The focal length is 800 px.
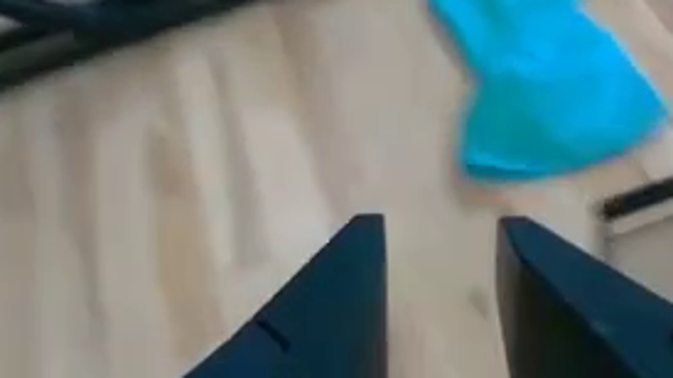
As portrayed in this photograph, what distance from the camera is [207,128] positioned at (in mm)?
690

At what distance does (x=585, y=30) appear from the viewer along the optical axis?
0.632 metres

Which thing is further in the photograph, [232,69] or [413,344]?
[232,69]

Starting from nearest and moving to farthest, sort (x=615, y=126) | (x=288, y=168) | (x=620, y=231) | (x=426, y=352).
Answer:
(x=620, y=231), (x=426, y=352), (x=615, y=126), (x=288, y=168)

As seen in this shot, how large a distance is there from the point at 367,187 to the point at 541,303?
1.730 ft

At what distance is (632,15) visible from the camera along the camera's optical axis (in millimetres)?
644

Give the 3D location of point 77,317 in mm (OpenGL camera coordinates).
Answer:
(-190, -94, -614)

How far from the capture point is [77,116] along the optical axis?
740 millimetres

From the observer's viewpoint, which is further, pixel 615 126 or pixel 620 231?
pixel 615 126

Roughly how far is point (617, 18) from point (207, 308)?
40.1 centimetres

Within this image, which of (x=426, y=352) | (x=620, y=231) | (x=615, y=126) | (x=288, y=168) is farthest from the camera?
(x=288, y=168)

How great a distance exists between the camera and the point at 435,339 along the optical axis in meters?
0.534

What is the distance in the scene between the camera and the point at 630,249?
1.231 feet

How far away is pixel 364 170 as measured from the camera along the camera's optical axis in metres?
0.625

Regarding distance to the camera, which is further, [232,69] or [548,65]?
[232,69]

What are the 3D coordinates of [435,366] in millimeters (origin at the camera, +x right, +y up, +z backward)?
(65, -113, -525)

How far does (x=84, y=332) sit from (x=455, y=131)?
31.4 cm

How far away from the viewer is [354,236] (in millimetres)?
96

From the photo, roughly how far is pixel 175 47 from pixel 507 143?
0.342m

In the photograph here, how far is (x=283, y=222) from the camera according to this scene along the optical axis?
61.7 cm

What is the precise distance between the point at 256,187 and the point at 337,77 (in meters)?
0.123

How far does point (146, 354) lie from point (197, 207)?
0.401ft

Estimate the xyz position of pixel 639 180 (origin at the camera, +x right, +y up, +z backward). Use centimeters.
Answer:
(21.7, 0.6, -56.1)
